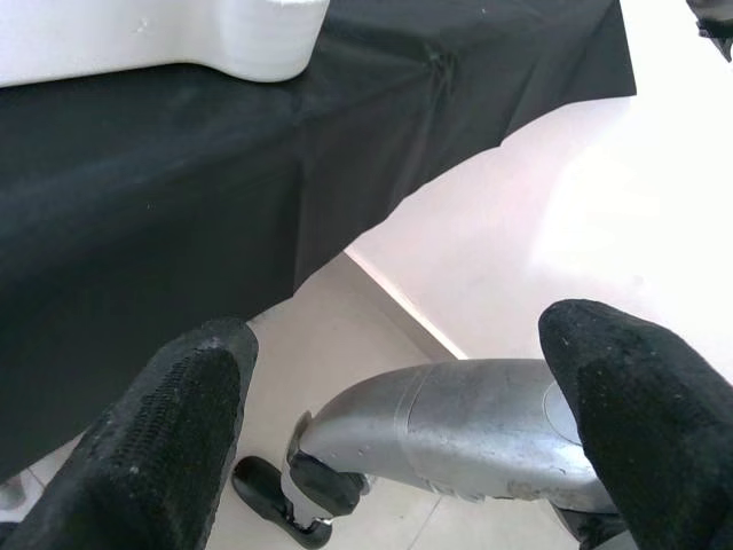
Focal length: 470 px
Give the 3D distance separating point (112, 50) and point (57, 206). Give it in centimetres. Leave out the unit.
7.3
What's the range from the camera to point (57, 206) in centimetres? Leave out the unit.
16.8
Say whether point (293, 240) sits closer to the lens than point (483, 81) does. Write 1 for yes and 0 for no.
1
